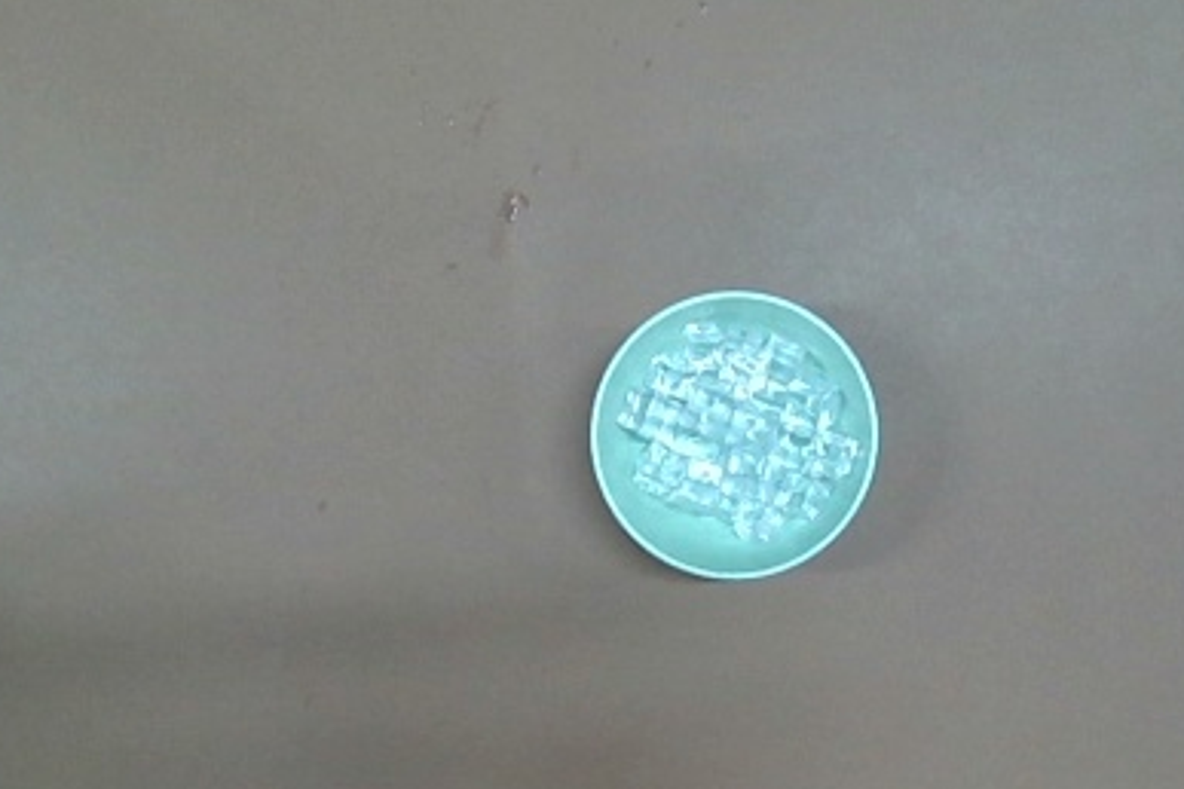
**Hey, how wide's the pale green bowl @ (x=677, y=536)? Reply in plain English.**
Somewhere near 13.6 cm.

